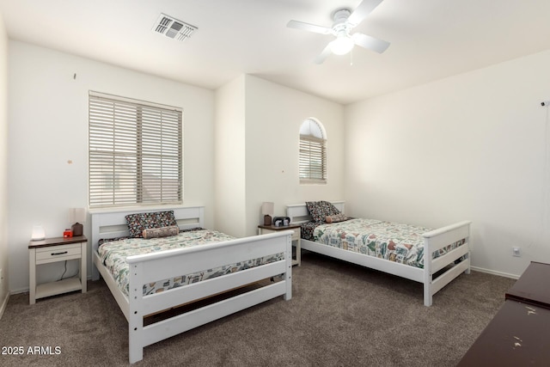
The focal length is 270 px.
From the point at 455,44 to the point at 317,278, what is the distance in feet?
10.5

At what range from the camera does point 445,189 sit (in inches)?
157

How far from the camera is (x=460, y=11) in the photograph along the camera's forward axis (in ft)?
8.00

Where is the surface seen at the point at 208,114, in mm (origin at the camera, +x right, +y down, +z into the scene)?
(-1116, -1152, 4461)

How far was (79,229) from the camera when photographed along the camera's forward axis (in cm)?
312

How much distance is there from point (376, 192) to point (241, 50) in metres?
3.31

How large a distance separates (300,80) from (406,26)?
1720 mm

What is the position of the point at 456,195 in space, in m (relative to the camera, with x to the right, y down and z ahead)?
(2.65, 0.18, 3.88)

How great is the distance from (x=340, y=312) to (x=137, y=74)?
155 inches

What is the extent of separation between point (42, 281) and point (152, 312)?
2124mm

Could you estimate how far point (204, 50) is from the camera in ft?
10.4

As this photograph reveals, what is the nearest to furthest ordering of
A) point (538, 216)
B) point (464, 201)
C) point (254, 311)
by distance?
point (254, 311) → point (538, 216) → point (464, 201)

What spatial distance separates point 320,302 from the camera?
273cm

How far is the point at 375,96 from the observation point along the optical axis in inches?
191

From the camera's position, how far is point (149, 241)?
10.3 ft

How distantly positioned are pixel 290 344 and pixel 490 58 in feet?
13.2

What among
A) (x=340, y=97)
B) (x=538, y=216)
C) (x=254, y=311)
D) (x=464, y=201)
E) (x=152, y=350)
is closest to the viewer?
(x=152, y=350)

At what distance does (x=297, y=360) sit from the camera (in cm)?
183

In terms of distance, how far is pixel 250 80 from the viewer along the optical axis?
392 centimetres

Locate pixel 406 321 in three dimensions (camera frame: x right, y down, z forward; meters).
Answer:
(1.15, 1.22, 2.34)

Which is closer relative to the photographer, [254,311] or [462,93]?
[254,311]

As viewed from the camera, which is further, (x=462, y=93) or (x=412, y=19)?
(x=462, y=93)

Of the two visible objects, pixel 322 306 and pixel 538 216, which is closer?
pixel 322 306
